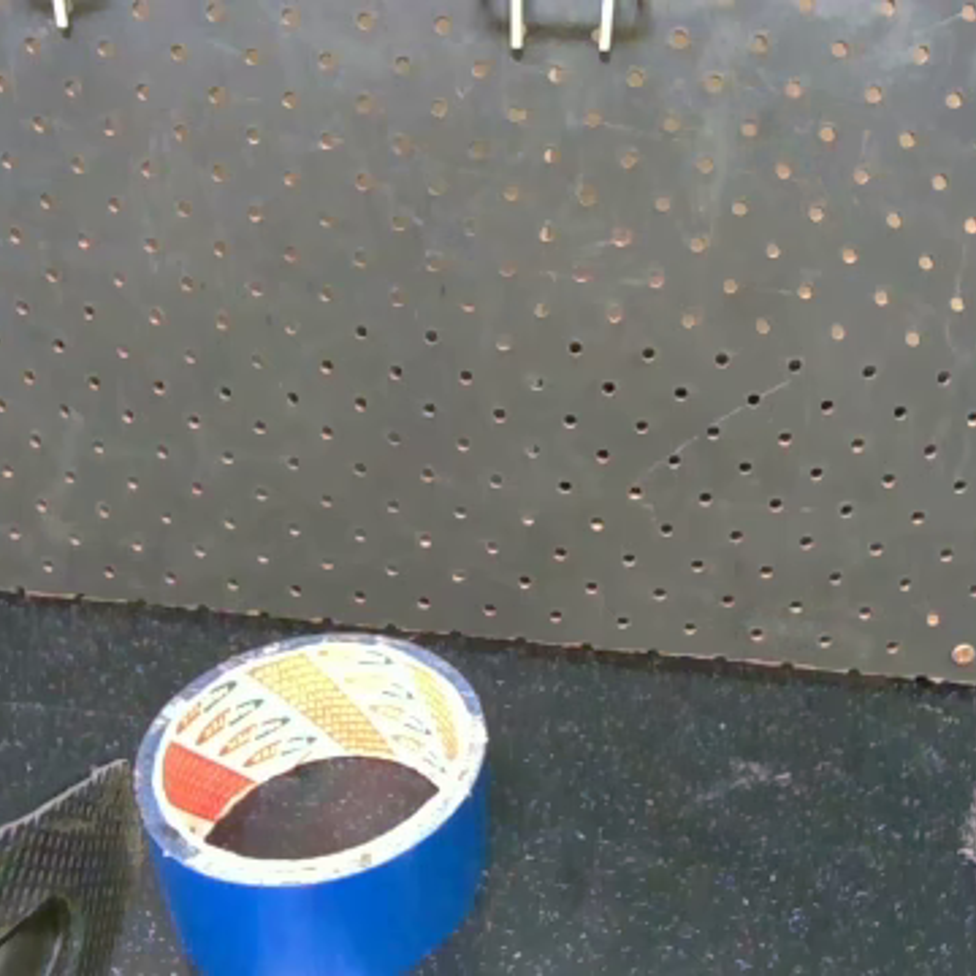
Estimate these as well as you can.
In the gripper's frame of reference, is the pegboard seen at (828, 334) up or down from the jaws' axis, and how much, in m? For the arm to point straight at the pegboard seen at (828, 334), its up/down shift in gripper coordinates is 0.022 meters down.
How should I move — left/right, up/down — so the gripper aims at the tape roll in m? To point right at the tape roll, I need to shift 0.084 meters left and 0.145 meters down.
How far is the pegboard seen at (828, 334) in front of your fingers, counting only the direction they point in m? Ignoring sideways offset, the pegboard is ahead of the fingertips along the tool axis by 0.225 meters.
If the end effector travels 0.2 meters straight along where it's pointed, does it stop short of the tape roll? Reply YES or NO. NO.
